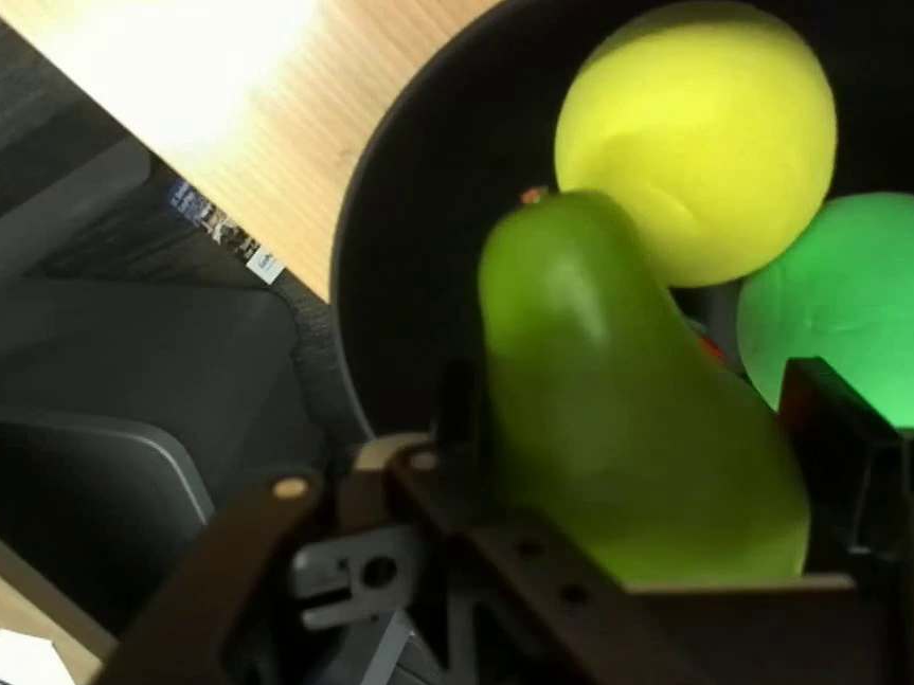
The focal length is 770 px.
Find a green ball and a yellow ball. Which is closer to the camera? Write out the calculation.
Green ball: pixel (881, 308), depth ≈ 17.0 cm
Yellow ball: pixel (701, 139), depth ≈ 14.8 cm
Compare the depths: 14.8 < 17.0
Closer: yellow ball
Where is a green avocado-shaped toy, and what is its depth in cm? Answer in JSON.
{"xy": [620, 392], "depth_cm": 13.9}
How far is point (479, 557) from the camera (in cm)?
9.3
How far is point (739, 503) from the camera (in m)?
0.14
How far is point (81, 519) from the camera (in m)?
1.11
